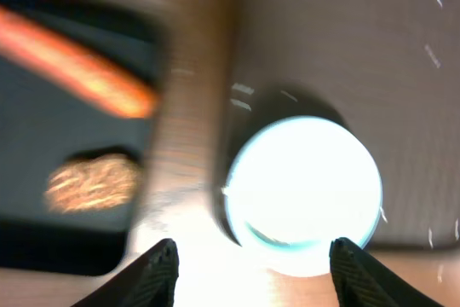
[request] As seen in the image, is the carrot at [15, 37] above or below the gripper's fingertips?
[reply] above
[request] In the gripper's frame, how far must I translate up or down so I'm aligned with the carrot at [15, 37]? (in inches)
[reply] up by 2.4 in
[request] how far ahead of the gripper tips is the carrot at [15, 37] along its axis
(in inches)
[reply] approx. 5.2 in
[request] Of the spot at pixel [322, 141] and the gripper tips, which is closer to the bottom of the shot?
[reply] the gripper tips
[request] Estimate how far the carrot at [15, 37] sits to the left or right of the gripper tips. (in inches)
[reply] left by 6.5 in
